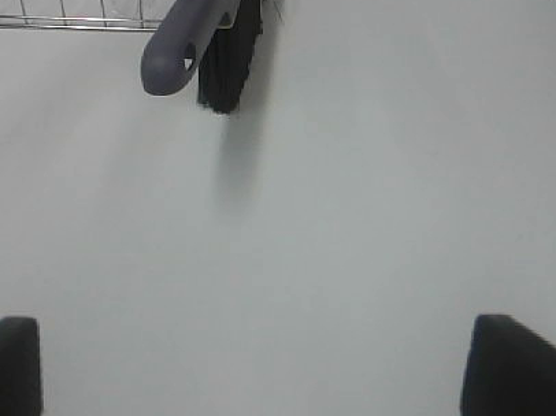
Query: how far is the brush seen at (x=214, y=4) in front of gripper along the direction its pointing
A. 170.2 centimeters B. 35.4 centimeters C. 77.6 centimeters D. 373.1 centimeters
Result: B
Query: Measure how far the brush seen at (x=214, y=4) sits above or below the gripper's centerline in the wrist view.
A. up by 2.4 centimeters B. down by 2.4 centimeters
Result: A
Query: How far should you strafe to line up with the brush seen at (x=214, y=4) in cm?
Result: left by 1.7 centimeters
